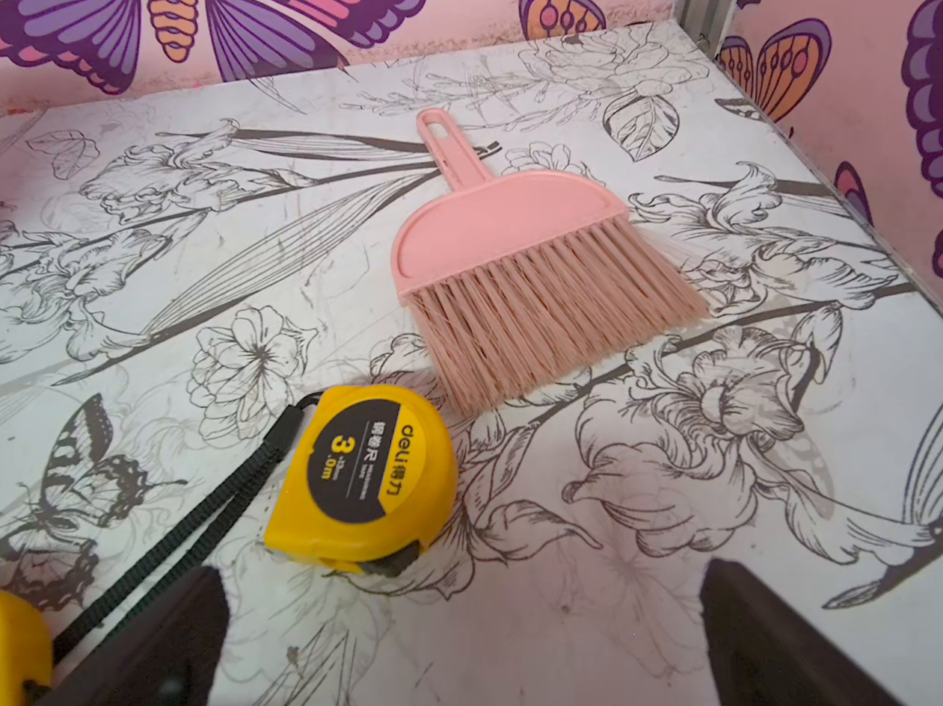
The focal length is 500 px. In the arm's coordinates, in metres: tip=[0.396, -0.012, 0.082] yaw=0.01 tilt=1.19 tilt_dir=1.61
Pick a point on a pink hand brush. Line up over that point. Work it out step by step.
Pink hand brush: pixel (533, 286)
Where the gripper would land: (477, 665)
Offset right in the picture: about 0.025 m
Offset up in the picture: about 0.131 m
Picture right, in the arm's axes = (cos(yaw), sin(yaw)) = (cos(0.01), sin(0.01)) = (1.000, 0.010)
Picture up, in the arm's axes = (-sin(yaw), cos(yaw)) = (-0.010, 1.000)
Move = offset right * picture right + offset up * picture up = 0.025 * (1.000, 0.010) + 0.131 * (-0.010, 1.000) = (0.024, 0.131) m
Goal = tip + move = (0.396, -0.012) + (0.024, 0.131) = (0.420, 0.119) m
Distance to move = sqrt(0.024^2 + 0.131^2) = 0.133 m
Already lined up (within 0.02 m)? 0.133 >= 0.02, so no
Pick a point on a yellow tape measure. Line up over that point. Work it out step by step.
Yellow tape measure: pixel (369, 488)
Where the gripper would land: (477, 665)
Offset right in the picture: about -0.033 m
Offset up in the picture: about 0.039 m
Picture right, in the arm's axes = (cos(yaw), sin(yaw)) = (cos(0.01), sin(0.01)) = (1.000, 0.010)
Picture up, in the arm's axes = (-sin(yaw), cos(yaw)) = (-0.010, 1.000)
Move = offset right * picture right + offset up * picture up = -0.033 * (1.000, 0.010) + 0.039 * (-0.010, 1.000) = (-0.033, 0.039) m
Goal = tip + move = (0.396, -0.012) + (-0.033, 0.039) = (0.363, 0.027) m
Distance to move = sqrt((-0.033)^2 + 0.039^2) = 0.051 m
Already lined up (within 0.02 m)? 0.051 >= 0.02, so no
